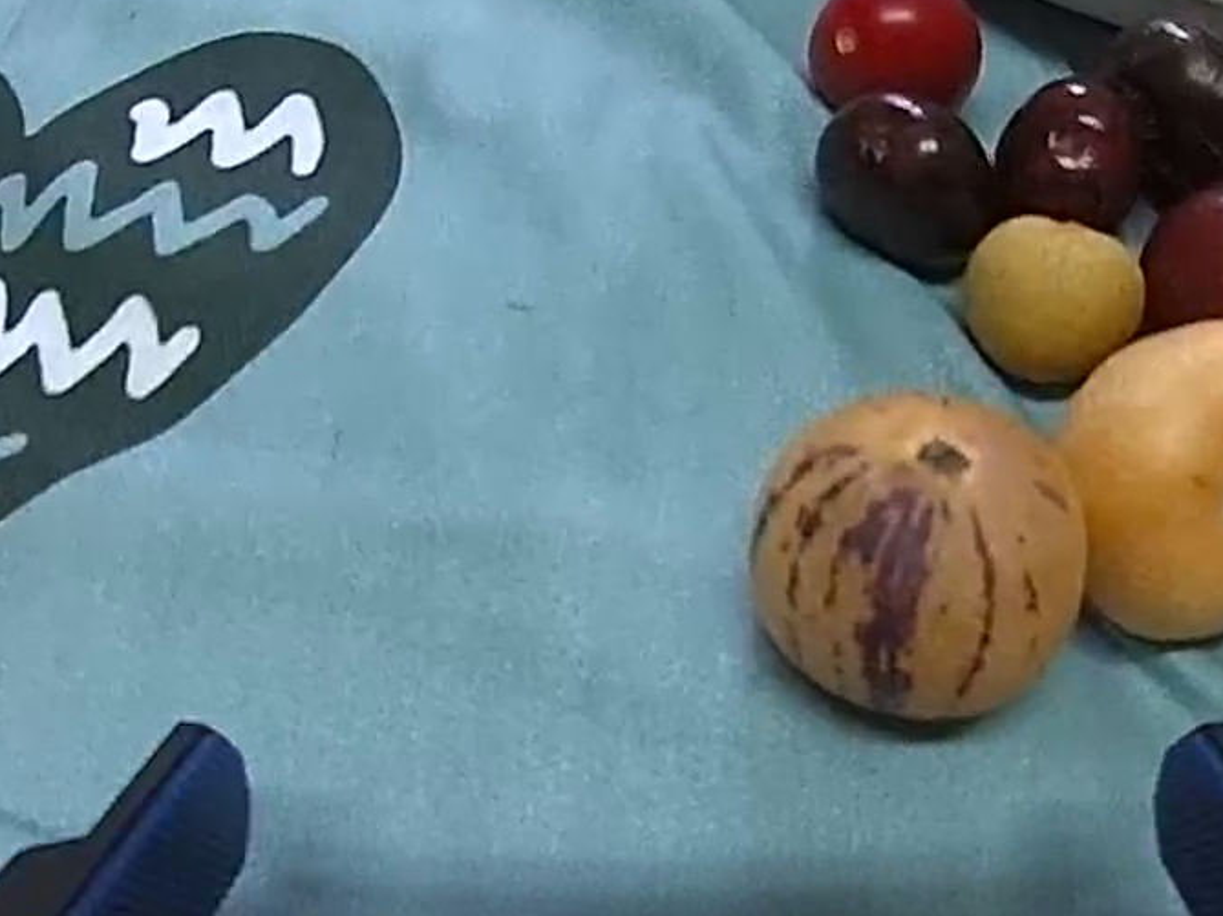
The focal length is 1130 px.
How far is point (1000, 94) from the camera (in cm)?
21.3
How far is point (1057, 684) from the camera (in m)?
0.144
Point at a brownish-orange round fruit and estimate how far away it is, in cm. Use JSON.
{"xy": [916, 540], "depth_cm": 11.9}
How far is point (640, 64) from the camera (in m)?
0.208
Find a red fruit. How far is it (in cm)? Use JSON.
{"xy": [896, 28], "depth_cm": 18.7}
